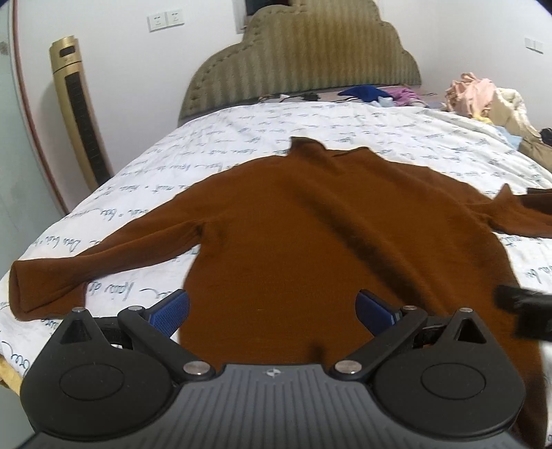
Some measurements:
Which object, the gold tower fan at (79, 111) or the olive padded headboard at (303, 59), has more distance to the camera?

the olive padded headboard

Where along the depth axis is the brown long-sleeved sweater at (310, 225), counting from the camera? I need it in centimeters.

29.1 cm

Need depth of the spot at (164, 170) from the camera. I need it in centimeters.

43.5 cm

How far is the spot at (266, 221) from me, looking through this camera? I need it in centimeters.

30.3 cm

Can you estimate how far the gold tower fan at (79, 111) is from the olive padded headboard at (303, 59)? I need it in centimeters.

119.6 cm

